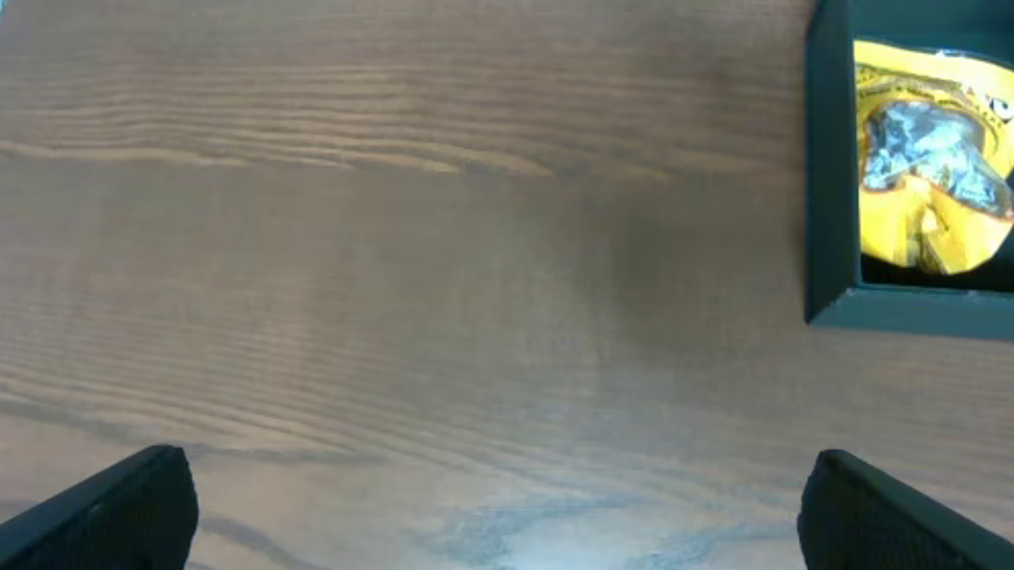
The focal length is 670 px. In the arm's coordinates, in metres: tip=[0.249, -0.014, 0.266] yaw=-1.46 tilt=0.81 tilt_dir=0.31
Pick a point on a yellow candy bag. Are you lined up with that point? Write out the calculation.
Yellow candy bag: at (947, 117)
Spot straight below the gripper: (597, 481)
Gap right in the image ≈ 0.177 m
Gap up in the image ≈ 0.165 m
Image right, in the arm's axes = (cos(yaw), sin(yaw)) = (cos(-1.46), sin(-1.46)) = (0.111, -0.994)
Image up, in the arm's axes = (-sin(yaw), cos(yaw)) = (0.994, 0.111)
Move = gap right × image right + gap up × image up = 0.177 × (0.111, -0.994) + 0.165 × (0.994, 0.111) = (0.184, -0.158) m
New position = tip + move = (0.249, -0.014) + (0.184, -0.158) = (0.433, -0.172) m
Length of the move = √(0.184² + (-0.158)²) = 0.243 m
Lined up (within 0.02 m)? 0.243 ≥ 0.02, so no
